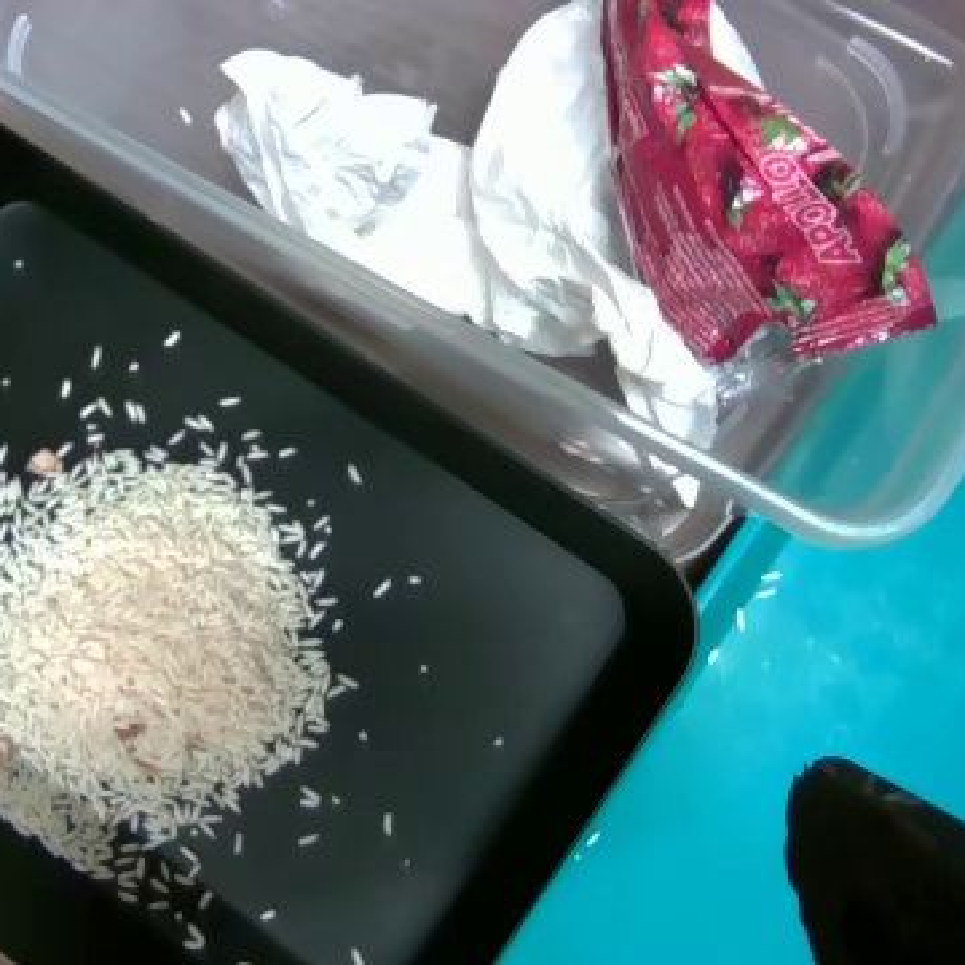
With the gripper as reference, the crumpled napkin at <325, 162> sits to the left.
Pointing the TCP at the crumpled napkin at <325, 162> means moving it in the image up.
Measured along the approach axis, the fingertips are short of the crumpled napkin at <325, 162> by 16 centimetres.
